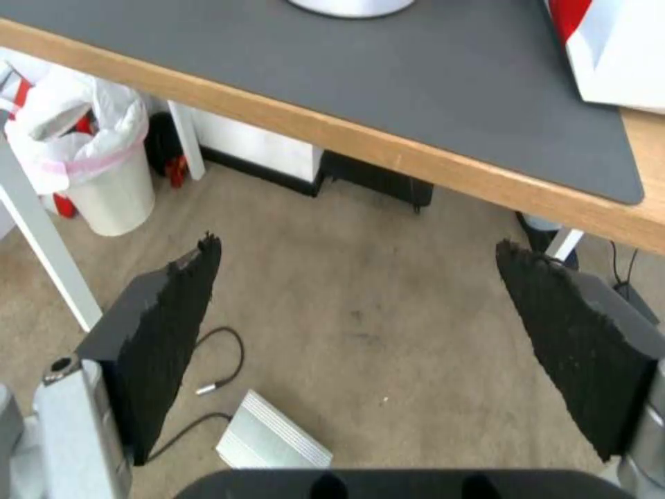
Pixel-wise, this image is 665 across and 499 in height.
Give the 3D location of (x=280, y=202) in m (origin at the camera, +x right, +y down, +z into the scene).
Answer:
(-0.212, -0.139, 1.341)

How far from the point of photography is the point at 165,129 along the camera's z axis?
1.284 metres

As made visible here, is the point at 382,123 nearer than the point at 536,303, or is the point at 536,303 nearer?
the point at 536,303

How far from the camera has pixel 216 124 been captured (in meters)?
1.326

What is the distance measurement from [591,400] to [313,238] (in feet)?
3.891

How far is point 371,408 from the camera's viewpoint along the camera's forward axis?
0.956 metres

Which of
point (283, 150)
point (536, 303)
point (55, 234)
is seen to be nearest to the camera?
point (536, 303)

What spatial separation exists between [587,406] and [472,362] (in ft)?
3.466

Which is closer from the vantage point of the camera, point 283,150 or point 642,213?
point 642,213

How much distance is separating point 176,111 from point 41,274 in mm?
583

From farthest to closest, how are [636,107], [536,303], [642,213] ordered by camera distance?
[636,107] → [642,213] → [536,303]

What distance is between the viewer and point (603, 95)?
0.296 meters

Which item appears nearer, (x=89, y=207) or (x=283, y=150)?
(x=89, y=207)

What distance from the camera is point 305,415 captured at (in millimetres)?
936

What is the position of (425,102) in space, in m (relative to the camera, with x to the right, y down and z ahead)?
(0.083, -0.099, 0.303)

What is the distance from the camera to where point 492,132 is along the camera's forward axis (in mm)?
286

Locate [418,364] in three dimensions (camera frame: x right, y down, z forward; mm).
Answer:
(261, 268, 1035)

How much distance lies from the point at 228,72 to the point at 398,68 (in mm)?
163

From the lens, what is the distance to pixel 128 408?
2.80 inches

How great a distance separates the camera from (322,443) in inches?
35.54

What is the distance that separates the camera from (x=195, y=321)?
10.1cm

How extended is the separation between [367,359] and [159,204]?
2.941 ft

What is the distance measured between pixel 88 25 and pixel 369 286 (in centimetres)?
95.0
